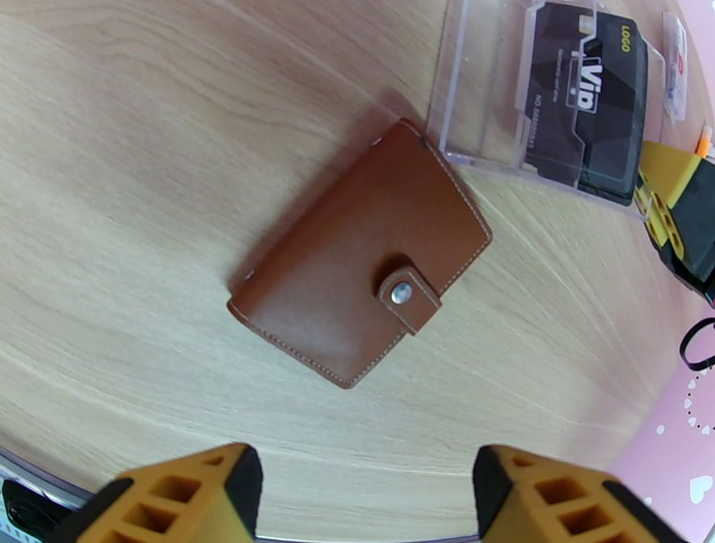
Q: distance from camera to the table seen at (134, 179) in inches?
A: 4.7in
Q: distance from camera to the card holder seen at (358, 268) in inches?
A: 6.0in
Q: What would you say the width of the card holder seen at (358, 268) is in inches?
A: 4.1in
